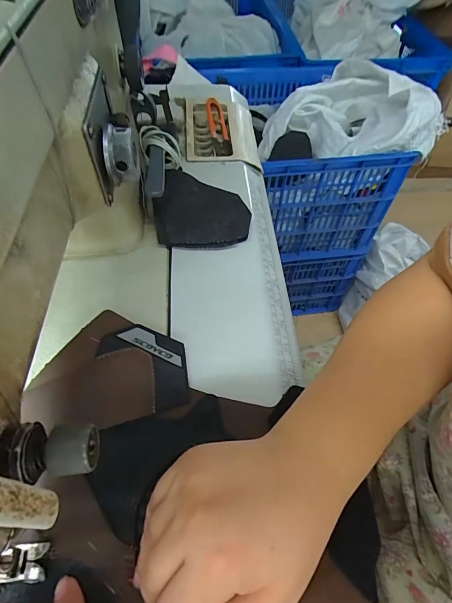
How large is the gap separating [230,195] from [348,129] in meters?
0.570

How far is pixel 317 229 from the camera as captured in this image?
2.831 ft

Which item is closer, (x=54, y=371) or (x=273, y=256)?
(x=54, y=371)

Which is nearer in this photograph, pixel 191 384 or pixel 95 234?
pixel 191 384

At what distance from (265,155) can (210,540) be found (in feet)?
2.636

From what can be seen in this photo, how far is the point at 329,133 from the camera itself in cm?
74.1

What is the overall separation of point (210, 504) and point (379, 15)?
1787 mm

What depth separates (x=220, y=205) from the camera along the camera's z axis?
0.397 metres

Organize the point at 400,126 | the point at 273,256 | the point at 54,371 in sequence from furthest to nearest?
the point at 400,126
the point at 273,256
the point at 54,371

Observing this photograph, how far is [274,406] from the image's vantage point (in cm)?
28.9

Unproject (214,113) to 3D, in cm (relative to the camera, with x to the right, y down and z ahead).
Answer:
(-1.7, -27.3, 51.9)

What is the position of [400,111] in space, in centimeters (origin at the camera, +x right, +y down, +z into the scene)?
(36.1, -39.3, 73.9)

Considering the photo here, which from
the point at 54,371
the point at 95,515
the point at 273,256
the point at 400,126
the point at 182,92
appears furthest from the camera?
the point at 400,126

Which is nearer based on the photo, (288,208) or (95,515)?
(95,515)

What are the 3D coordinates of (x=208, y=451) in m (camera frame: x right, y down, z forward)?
(-0.010, 0.087, 0.206)

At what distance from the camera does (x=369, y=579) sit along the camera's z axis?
22.5cm

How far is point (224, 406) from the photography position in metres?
0.286

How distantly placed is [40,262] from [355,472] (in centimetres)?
20.9

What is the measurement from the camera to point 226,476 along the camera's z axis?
7.36 inches

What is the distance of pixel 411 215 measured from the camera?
1.562 meters

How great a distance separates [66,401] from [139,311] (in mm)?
104

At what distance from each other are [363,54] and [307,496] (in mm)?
1509

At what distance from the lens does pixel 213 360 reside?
0.313 m
